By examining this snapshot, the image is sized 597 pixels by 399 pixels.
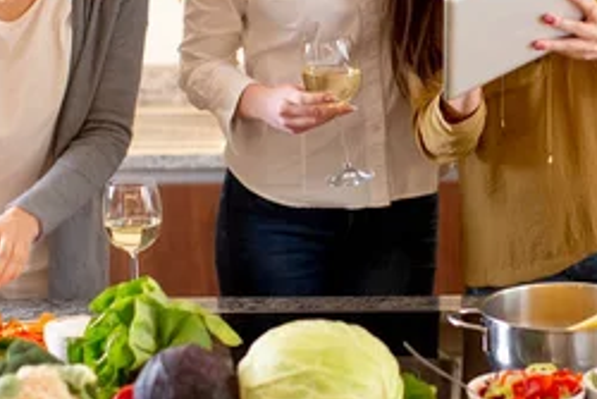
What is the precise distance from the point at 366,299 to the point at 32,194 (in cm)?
51

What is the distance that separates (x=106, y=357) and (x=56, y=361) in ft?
0.29

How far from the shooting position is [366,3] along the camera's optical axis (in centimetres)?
280

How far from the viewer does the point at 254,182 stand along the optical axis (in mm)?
2870

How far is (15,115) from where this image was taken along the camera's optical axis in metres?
2.70

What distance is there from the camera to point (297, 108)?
258 centimetres

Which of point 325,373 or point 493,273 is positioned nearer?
point 325,373

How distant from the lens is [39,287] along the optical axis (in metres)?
2.75

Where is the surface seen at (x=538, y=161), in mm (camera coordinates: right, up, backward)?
(356, 56, -2608)

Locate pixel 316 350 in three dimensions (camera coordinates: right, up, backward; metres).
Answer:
(0.02, -0.15, -1.80)

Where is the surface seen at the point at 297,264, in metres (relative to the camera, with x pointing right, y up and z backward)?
(0.00, -0.10, -2.86)

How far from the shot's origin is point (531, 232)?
2615mm

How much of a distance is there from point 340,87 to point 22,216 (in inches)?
19.0

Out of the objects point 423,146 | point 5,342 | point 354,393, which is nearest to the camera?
point 354,393

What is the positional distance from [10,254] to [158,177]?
136 centimetres

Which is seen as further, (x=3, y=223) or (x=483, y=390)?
(x=3, y=223)

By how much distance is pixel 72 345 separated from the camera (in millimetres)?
2039

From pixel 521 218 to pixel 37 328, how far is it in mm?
776

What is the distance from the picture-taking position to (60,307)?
2.58 meters

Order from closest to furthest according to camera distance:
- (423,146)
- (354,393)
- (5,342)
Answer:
(354,393) < (5,342) < (423,146)

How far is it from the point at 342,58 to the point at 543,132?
0.33 metres

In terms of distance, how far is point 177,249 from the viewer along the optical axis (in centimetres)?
384

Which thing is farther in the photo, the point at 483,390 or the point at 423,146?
the point at 423,146
